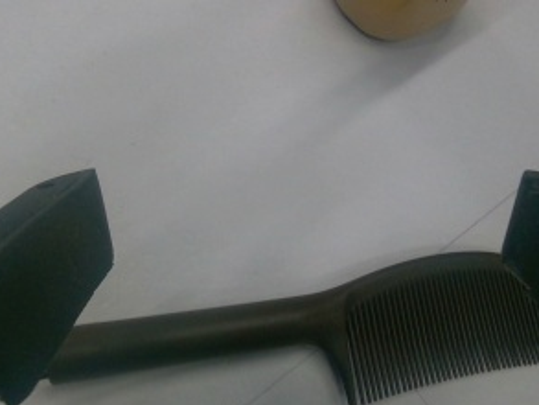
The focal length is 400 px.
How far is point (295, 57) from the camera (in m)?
0.202
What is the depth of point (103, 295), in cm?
15.7
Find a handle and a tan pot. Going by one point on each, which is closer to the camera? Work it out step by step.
Handle: pixel (107, 348), depth ≈ 13.8 cm
Tan pot: pixel (390, 19), depth ≈ 19.4 cm
Comparison: 13.8 < 19.4
Closer to the camera: handle
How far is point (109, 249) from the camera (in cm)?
8.7
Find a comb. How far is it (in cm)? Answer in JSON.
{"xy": [436, 319], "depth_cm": 16.6}
